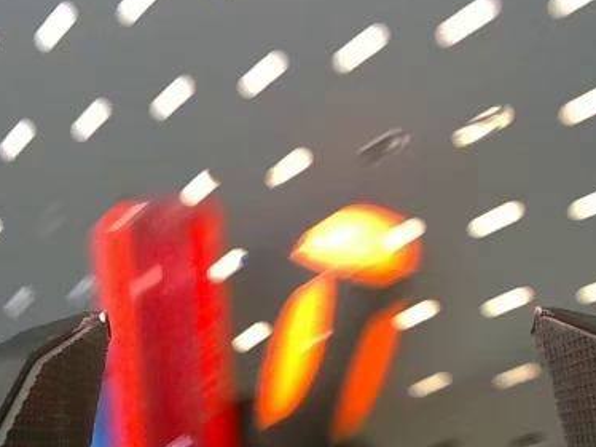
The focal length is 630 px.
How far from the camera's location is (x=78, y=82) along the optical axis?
15.7cm

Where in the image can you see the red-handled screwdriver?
[163,398]

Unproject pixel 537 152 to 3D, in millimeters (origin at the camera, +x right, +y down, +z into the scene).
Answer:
(54, -16, 144)

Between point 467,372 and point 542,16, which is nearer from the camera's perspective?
point 542,16

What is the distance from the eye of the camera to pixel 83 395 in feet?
0.28

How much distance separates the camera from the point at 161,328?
127 mm

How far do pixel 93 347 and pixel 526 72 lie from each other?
0.10 meters

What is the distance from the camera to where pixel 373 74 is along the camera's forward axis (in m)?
0.14

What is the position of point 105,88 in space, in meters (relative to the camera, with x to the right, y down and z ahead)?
(-0.048, -0.033, 0.156)

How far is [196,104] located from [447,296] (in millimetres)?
79

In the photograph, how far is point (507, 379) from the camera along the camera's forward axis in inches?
6.55

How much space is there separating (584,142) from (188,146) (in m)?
0.09

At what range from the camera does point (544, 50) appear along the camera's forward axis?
13.6 cm

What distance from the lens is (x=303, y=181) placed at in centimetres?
15.7

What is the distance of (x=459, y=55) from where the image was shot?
0.459 feet
